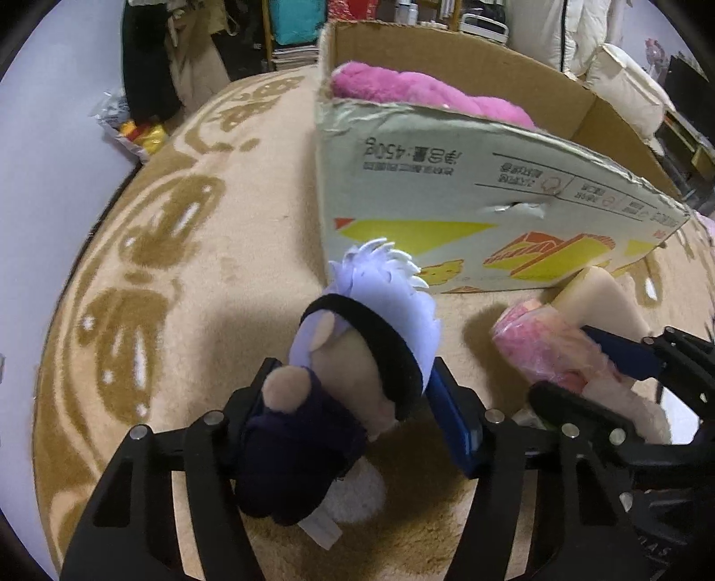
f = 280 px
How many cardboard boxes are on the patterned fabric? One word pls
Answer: One
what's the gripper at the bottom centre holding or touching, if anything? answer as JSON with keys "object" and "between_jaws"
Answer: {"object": "plush doll with pale lavender hair and dark clothes", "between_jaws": true}
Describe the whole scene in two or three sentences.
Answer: A wrist or hand-held gripper camera looks down at a surface covered in tan fabric with a brown pattern, with a plush doll with pale lavender hair between the dark jaws. Behind it is an open cardboard box with something fuzzy and pink inside, and a pink and white item sits to the right, partly blocked by another dark gripper. Clothes and other household clutter are visible in the background.
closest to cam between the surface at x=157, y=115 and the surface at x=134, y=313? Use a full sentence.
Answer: Between the surface at x=134, y=313 and the surface at x=157, y=115, the nearer to the camera turns out to be the surface at x=134, y=313.
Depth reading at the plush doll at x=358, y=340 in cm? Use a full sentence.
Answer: In this image, the depth of the plush doll at x=358, y=340 is roughly 8.2 cm.
